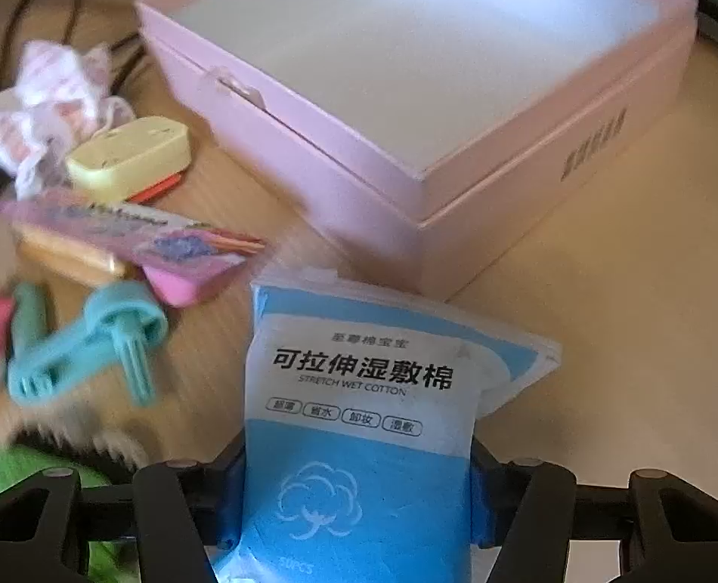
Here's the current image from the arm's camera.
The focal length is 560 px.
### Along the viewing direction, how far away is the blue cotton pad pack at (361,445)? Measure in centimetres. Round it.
11 cm

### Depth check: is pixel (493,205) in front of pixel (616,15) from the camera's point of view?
yes

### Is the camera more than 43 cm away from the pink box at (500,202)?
no

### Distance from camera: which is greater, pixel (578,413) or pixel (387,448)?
pixel (578,413)

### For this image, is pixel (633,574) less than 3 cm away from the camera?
no

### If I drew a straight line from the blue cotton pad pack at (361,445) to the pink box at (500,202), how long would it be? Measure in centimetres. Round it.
11 cm

